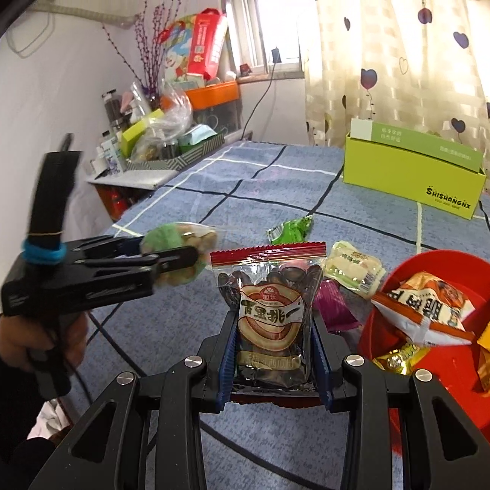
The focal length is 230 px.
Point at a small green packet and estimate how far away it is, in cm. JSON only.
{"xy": [290, 230], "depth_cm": 27.6}
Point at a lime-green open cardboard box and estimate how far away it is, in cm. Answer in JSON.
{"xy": [412, 173], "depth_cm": 33.1}
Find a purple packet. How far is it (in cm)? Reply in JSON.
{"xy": [333, 305], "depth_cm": 20.2}
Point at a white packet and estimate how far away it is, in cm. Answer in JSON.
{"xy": [352, 270], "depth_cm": 24.5}
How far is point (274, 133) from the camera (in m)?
0.821
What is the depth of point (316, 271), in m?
0.125
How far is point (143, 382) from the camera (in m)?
0.068
